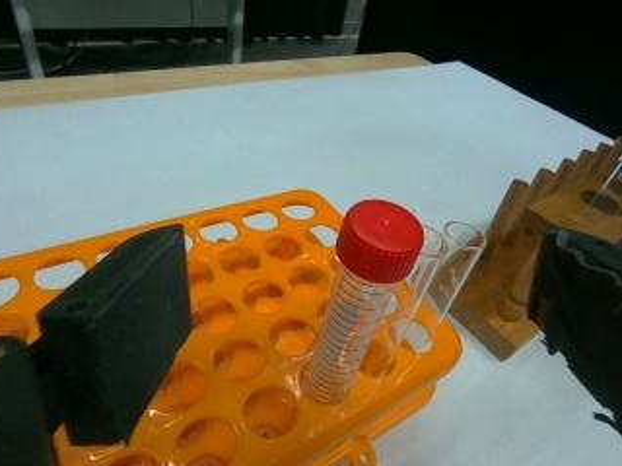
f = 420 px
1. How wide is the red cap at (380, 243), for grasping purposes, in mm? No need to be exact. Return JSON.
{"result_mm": 19}
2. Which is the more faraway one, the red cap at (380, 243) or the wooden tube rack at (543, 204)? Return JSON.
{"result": "wooden tube rack"}
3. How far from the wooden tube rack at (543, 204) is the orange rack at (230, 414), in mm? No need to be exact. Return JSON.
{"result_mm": 166}
